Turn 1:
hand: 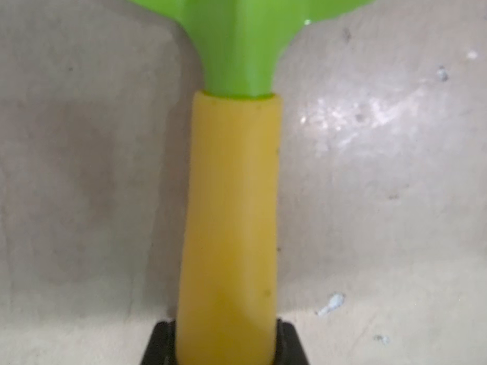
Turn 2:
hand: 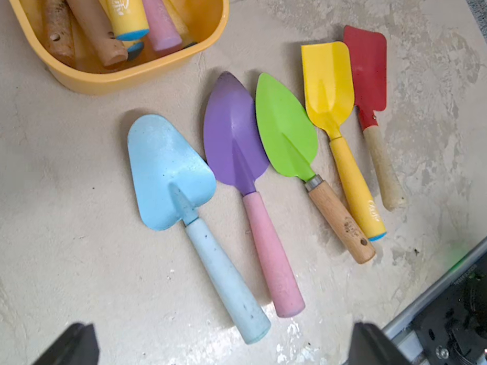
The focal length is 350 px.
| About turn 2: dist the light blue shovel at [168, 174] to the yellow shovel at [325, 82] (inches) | 8 |
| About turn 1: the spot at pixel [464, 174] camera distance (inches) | 3 |
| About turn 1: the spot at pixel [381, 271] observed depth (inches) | 4 |
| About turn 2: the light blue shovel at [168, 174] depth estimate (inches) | 12 |
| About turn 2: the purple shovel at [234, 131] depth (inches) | 13 |
